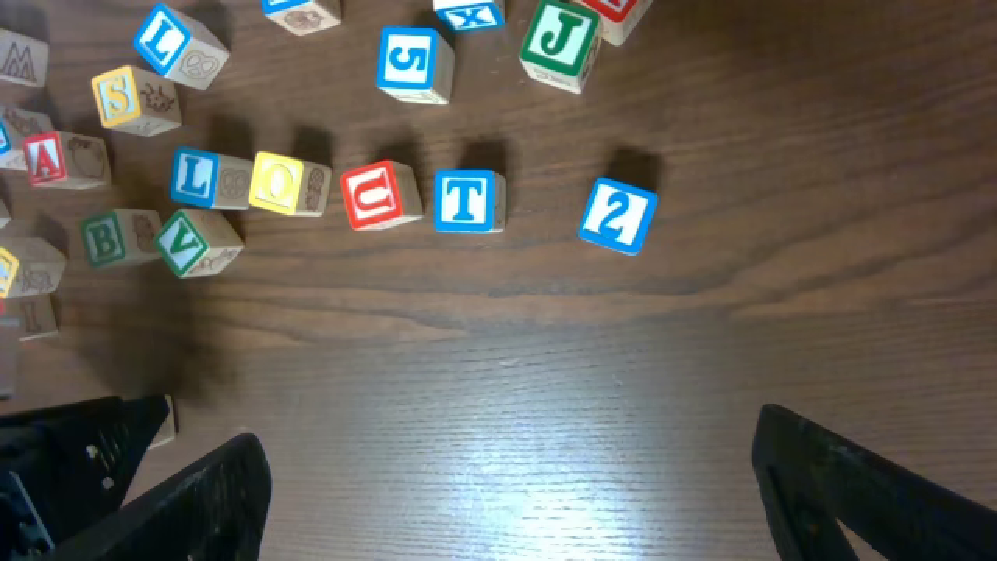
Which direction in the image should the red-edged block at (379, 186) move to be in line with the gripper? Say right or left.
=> right
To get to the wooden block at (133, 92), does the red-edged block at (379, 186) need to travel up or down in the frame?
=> up
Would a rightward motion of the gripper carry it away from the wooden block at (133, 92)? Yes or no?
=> yes
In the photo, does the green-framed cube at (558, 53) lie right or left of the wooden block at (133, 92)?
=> right
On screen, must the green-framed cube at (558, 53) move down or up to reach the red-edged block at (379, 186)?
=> down
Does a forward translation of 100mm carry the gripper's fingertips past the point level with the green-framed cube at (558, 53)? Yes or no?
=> no
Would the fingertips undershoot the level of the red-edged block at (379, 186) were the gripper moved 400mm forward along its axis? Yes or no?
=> no
